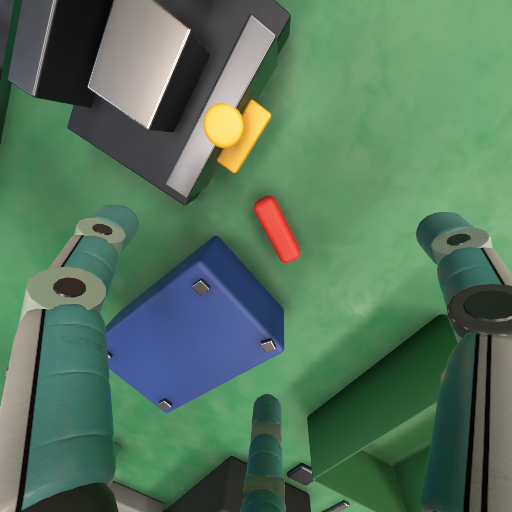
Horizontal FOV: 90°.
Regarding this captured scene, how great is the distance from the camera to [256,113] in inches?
7.09

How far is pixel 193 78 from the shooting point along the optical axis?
0.666ft

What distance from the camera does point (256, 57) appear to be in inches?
6.13

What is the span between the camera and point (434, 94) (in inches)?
9.30

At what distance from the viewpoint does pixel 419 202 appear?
27.6 cm

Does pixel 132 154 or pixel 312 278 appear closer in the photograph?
pixel 132 154

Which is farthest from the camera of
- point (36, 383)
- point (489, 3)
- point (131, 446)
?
point (131, 446)

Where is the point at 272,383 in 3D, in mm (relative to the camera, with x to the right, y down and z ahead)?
(27, 206, 410)

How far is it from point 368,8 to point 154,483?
872 millimetres

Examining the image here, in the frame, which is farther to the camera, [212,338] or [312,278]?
[312,278]

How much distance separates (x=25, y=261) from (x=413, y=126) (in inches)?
20.02

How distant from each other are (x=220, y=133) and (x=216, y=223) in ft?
0.470

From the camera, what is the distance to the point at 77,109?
0.232 m

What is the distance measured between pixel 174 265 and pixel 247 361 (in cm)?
15.4

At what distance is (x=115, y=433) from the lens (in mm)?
507

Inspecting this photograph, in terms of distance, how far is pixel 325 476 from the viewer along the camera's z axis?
0.368 metres

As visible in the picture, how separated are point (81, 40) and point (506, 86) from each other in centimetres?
35.6

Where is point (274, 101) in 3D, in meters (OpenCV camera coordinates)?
(0.018, -0.153, 0.250)

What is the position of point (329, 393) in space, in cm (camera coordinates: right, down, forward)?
(11.8, 22.1, 40.7)

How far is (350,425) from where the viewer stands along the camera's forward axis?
1.140 feet

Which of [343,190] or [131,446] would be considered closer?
[343,190]

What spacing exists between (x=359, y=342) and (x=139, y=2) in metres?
0.411

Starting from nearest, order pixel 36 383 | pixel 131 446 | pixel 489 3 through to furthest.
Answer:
1. pixel 36 383
2. pixel 489 3
3. pixel 131 446
